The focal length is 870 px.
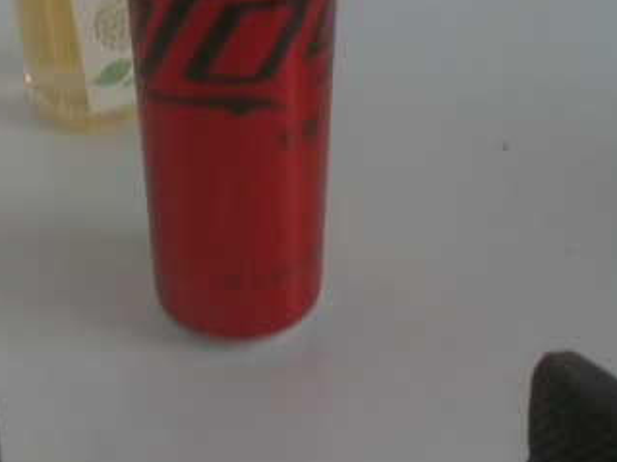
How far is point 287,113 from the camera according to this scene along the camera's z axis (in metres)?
0.226

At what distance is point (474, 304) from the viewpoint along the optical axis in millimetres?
294

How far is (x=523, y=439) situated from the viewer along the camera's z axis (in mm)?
248

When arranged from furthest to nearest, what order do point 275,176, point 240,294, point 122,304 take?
point 122,304, point 240,294, point 275,176

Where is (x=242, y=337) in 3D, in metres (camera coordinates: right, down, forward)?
(-0.021, 0.033, 0.273)

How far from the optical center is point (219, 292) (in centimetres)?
26.0

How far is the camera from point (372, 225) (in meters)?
0.329

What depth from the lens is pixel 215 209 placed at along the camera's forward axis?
0.791ft

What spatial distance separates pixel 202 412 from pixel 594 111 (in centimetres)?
24.8

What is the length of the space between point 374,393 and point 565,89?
226 millimetres

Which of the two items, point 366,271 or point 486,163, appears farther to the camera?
point 486,163

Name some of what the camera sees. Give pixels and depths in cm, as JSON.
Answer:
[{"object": "can", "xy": [233, 99], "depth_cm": 21.8}]

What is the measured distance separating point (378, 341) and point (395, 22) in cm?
26.3

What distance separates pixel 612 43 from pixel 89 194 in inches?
11.43

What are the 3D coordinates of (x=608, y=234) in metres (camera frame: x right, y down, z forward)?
(0.108, 0.001, 0.329)

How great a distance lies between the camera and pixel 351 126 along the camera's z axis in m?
0.391

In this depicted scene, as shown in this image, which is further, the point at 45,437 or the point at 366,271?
the point at 366,271

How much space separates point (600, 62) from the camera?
452 mm
